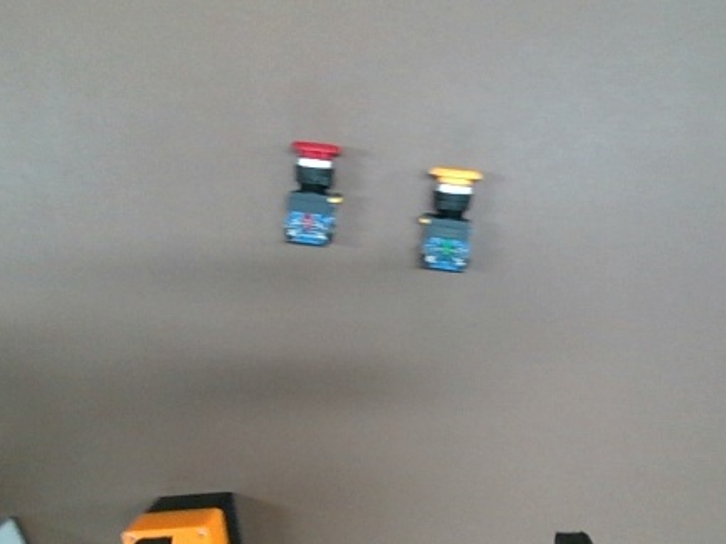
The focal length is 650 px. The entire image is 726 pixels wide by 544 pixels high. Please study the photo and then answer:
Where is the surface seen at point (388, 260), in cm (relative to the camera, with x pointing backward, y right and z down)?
(-52.6, 2.2, -0.9)

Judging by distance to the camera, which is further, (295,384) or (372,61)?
(295,384)

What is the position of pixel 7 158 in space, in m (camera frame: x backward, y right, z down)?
(-0.562, -0.294, -0.094)

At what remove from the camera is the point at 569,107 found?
491 mm

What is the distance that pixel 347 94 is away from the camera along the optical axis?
0.515m

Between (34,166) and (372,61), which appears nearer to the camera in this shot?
(372,61)

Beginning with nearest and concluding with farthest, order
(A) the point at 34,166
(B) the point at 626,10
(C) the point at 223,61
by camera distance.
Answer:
(B) the point at 626,10 < (C) the point at 223,61 < (A) the point at 34,166

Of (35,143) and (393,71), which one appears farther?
(35,143)

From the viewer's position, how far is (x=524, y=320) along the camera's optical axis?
51.6cm

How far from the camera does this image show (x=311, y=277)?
1.762ft

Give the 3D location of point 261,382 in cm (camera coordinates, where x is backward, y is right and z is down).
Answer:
(-55.4, -8.5, 9.5)

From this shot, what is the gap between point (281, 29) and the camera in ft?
1.692

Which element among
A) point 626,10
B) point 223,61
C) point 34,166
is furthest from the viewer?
point 34,166

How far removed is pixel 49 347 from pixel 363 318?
279mm

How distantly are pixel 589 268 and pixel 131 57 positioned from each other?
40.1 centimetres

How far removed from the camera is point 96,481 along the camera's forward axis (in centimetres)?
58.8

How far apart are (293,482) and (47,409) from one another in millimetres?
229

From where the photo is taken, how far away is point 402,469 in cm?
54.6

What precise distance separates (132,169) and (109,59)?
0.088 metres

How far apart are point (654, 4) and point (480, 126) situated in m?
0.153

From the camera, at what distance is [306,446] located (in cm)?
55.5

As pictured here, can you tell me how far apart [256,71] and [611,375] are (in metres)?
0.373

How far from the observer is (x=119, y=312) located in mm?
565
